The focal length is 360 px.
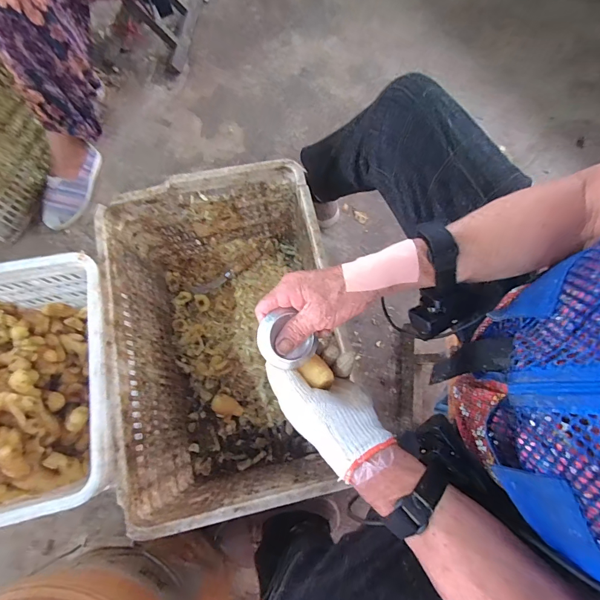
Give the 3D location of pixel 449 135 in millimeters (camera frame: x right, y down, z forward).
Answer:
(178, -196, 427)

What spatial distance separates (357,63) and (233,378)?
95.9 centimetres

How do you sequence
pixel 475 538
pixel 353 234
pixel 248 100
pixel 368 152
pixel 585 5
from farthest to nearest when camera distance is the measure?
1. pixel 585 5
2. pixel 248 100
3. pixel 353 234
4. pixel 368 152
5. pixel 475 538

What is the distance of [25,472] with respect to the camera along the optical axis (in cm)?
58.6

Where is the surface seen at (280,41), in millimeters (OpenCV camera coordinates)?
(-58, -788, 1092)

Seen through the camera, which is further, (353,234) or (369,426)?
(353,234)

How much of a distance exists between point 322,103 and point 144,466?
997 mm

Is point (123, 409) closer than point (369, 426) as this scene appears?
No

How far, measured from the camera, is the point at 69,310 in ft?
2.329

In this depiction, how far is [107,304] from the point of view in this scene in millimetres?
550

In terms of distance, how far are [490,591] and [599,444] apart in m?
0.144

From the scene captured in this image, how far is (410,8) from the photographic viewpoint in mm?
1212

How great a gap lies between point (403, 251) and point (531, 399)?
158 mm

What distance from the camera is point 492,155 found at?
1.406 feet

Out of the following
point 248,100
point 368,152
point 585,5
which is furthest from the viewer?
point 585,5

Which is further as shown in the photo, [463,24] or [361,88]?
[463,24]

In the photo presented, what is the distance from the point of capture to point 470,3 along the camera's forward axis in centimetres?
121.0

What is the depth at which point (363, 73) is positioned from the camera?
1.030m

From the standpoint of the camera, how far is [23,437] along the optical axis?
0.593m

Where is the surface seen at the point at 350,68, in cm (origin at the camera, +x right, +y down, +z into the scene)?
(14.9, -68.5, 105.8)

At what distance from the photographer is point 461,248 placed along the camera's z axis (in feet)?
1.088

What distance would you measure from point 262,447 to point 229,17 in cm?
127.6

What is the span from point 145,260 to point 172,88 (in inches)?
24.07
